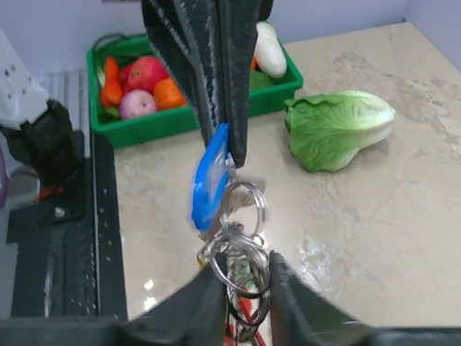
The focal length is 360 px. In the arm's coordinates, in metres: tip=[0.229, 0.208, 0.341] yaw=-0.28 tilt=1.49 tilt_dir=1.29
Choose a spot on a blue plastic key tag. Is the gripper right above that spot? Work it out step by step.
Blue plastic key tag: at (209, 178)
Going straight down, the gripper lands at: (247, 259)
Gap right in the image ≈ -0.010 m
Gap up in the image ≈ 0.001 m
Image right, in the arm's axes = (cos(yaw), sin(yaw)) = (cos(-0.28), sin(-0.28)) = (0.961, -0.276)
Image up, in the arm's axes = (-sin(yaw), cos(yaw)) = (0.276, 0.961)
Move = gap right × image right + gap up × image up = -0.010 × (0.961, -0.276) + 0.001 × (0.276, 0.961) = (-0.009, 0.004) m
Goal = tip + move = (0.229, 0.208) + (-0.009, 0.004) = (0.220, 0.212) m
Distance to move = √((-0.009)² + 0.004²) = 0.010 m
Lined up (within 0.02 m)? 0.010 < 0.02, so yes
